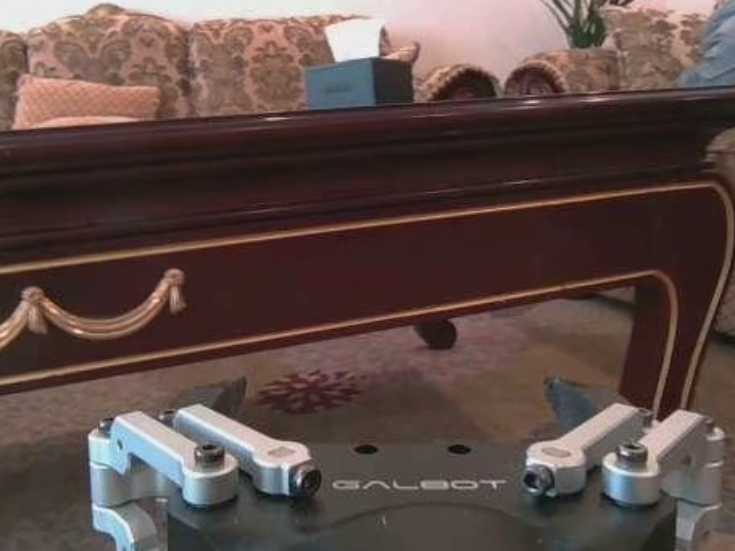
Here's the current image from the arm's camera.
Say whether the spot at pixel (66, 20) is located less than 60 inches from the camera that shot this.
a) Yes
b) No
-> b
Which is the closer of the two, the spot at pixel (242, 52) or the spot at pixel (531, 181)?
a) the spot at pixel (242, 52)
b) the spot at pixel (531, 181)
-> b
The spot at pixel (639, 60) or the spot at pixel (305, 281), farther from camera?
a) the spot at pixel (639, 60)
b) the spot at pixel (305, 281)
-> a
